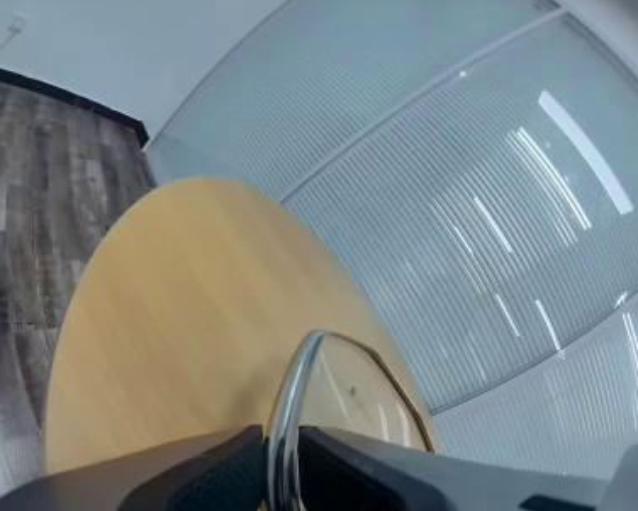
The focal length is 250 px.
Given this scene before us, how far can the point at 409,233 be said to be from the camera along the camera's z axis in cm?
95.8

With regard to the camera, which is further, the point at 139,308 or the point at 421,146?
the point at 421,146

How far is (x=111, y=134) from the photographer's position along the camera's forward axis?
4.307ft

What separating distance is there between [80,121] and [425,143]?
186.6cm

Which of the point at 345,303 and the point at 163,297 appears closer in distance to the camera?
the point at 163,297

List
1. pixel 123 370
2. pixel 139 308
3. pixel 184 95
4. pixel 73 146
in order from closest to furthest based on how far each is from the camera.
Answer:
1. pixel 123 370
2. pixel 139 308
3. pixel 73 146
4. pixel 184 95

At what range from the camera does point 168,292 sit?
0.537ft

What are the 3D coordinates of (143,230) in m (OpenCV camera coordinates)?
(-0.139, -0.026, 0.178)

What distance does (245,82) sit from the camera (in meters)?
1.324

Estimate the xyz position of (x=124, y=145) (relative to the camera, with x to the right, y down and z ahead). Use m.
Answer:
(-1.235, -0.794, 1.379)

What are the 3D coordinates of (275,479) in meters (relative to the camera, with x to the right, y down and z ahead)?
(-0.015, 0.091, 0.079)

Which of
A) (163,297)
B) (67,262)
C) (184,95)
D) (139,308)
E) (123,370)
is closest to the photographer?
(123,370)

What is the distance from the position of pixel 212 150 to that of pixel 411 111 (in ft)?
3.299

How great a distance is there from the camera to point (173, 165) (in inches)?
56.65

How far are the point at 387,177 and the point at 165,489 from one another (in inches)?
42.55

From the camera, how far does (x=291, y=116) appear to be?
1189mm

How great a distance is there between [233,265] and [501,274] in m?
0.932

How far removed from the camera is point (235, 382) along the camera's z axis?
6.42 inches

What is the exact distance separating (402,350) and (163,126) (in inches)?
78.30

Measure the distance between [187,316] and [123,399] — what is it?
0.080 meters

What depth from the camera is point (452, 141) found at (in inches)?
37.11

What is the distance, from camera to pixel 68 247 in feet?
2.311

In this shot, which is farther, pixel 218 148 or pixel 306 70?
pixel 218 148
